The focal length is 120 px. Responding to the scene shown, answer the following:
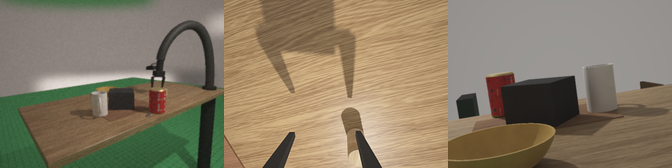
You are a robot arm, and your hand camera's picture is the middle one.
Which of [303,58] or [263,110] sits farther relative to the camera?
[263,110]

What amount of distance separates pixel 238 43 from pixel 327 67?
12.2cm

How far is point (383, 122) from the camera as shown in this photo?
0.579 feet

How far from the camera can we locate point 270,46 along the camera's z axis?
154 millimetres

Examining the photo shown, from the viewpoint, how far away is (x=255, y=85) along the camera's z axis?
0.561ft

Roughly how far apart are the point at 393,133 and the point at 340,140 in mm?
83

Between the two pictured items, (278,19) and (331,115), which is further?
(331,115)

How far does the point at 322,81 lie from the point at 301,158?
0.481 feet

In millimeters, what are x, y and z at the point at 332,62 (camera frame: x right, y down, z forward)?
(-5, -28, 156)

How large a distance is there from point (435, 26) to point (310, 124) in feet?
0.689

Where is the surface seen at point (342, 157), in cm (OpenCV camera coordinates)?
(1.0, 12.4, 20.0)

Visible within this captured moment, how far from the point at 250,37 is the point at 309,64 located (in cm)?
8.2

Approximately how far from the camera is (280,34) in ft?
0.490

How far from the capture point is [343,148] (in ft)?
0.637

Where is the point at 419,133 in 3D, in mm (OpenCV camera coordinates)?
(127, 76, 179)

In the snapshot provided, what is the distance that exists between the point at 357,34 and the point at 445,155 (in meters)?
0.233

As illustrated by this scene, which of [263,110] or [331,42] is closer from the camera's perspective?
[331,42]

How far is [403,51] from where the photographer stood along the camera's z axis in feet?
0.482

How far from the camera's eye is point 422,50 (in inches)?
5.71

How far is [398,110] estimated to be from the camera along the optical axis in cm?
17.0

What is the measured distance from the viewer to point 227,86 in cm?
17.4
